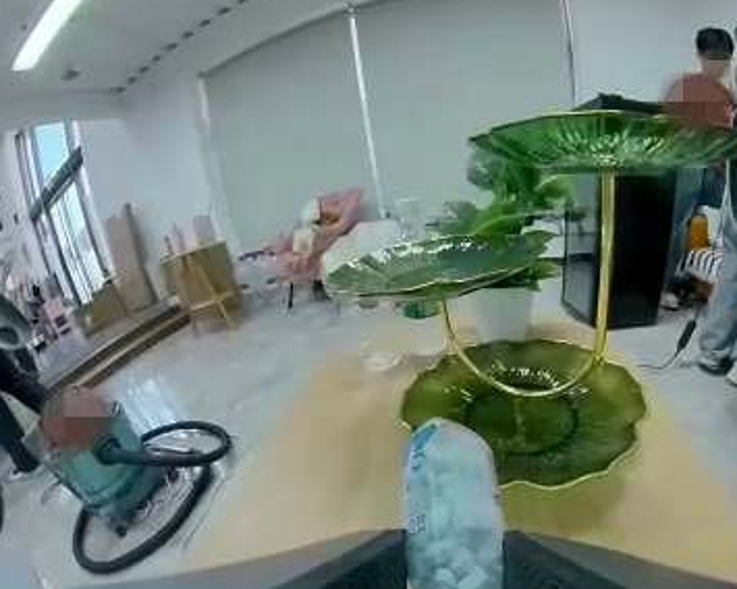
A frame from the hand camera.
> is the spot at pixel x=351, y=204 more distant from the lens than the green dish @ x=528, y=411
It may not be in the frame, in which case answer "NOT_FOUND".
yes
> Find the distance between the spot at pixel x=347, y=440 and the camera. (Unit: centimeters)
about 33.4 centimetres
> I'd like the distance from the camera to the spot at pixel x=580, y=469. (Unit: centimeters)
about 17.0 centimetres
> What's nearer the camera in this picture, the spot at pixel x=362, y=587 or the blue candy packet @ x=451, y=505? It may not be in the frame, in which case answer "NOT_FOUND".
the spot at pixel x=362, y=587
